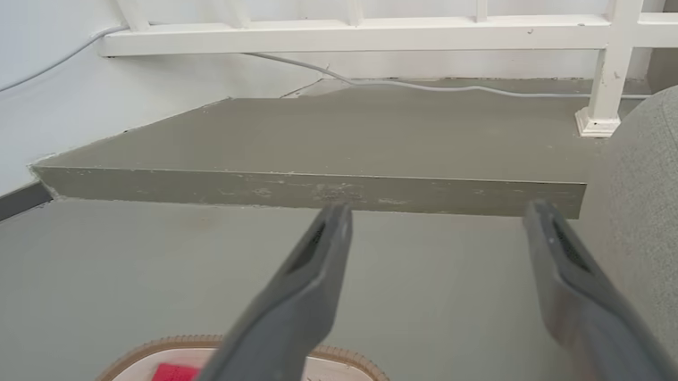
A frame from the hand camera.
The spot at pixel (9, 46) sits 0.79 m from the camera.
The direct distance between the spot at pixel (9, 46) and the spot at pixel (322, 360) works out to 0.75 m.
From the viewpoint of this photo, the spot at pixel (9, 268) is 0.81 m away.
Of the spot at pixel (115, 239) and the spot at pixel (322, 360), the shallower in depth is the spot at pixel (322, 360).
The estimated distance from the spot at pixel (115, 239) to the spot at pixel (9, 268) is 0.17 m.
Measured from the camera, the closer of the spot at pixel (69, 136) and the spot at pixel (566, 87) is the spot at pixel (566, 87).
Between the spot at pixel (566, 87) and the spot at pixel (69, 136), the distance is 0.95 m.
